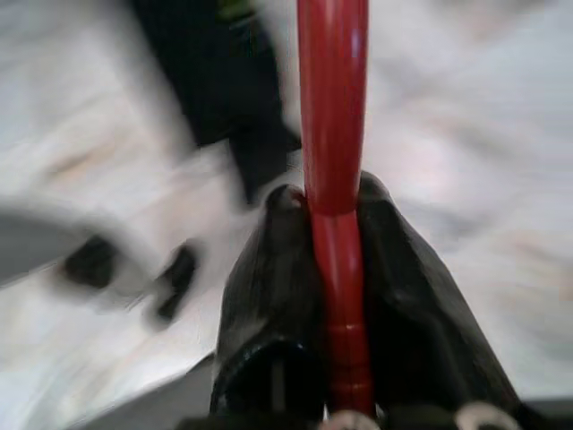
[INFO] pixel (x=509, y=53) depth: 840 mm
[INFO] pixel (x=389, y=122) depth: 848 mm
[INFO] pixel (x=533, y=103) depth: 801 mm
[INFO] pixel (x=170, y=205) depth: 897 mm
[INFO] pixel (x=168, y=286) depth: 790 mm
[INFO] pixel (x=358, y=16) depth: 56 mm
